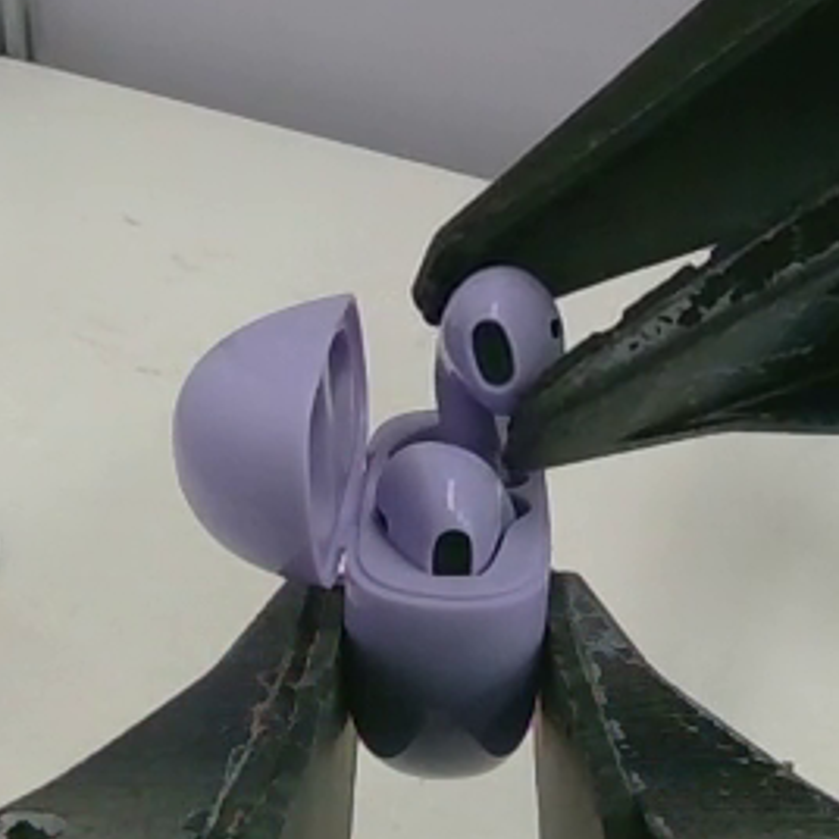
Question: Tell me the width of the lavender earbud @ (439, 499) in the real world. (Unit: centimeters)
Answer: 1.4 cm.

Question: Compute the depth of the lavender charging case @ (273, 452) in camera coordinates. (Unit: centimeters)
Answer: 11.7 cm.

